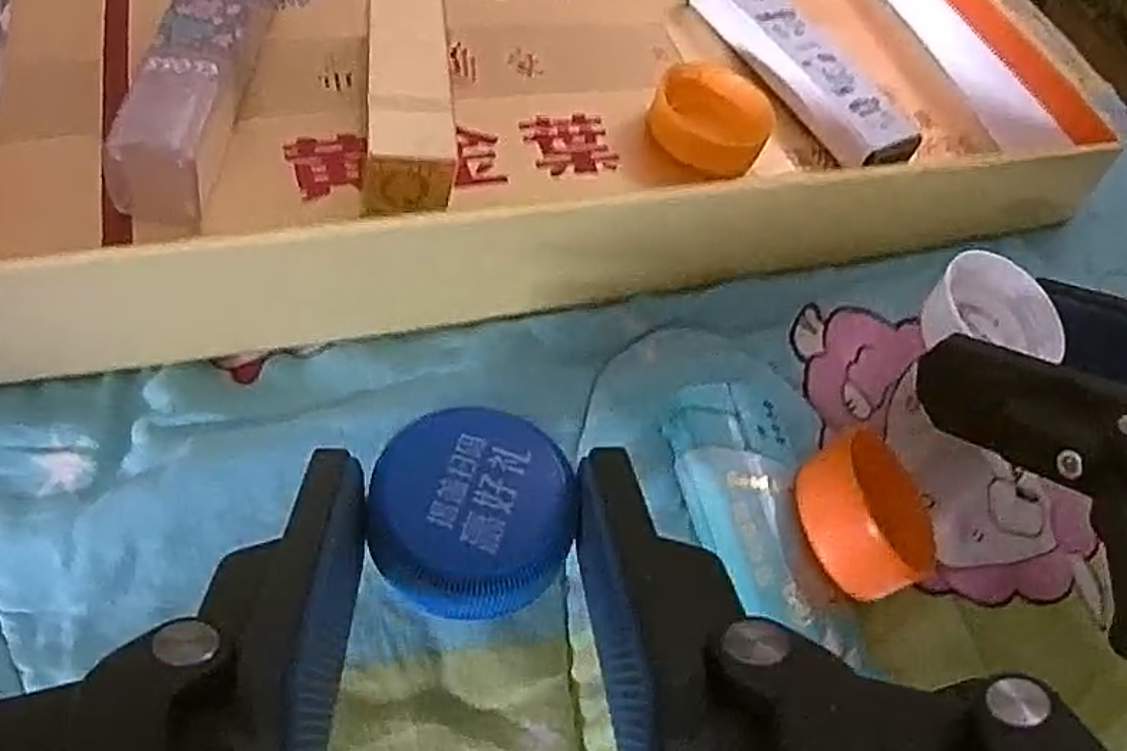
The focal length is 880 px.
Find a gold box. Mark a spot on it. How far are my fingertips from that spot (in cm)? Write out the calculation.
Where the fingertips would meet: pixel (471, 475), depth ≈ 13.1 cm
Gold box: pixel (408, 92), depth ≈ 18.0 cm
Ahead = object depth - fingertip depth = 18.0 - 13.1 = 4.9 cm
Right of the fingertips ≈ -1.3 cm
Down from the fingertips ≈ -6.6 cm
Distance = sqrt(ahead^2 + right^2 + down^2) = sqrt(4.9^2 + (-1.3)^2 + (-6.6)^2) = 8.3 cm
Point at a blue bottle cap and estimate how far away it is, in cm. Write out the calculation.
Location: (470, 504)
Edge pixels: (468, 620), (475, 407)
Size in pixels = sqrt((475 - 468)^2 + (620 - 407)^2) = 213 px
Physical size ≈ 3.0 cm
Distance from the camera = focal length * physical size / size in pixels = 880 * 3.0 / 213 = 12.4 cm
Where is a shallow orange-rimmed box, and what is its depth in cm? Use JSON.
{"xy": [254, 315], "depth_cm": 14.5}
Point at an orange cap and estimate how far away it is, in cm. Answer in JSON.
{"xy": [863, 516], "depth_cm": 13.0}
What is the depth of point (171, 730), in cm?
6.5
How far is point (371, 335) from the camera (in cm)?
16.0
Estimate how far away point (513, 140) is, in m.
0.203
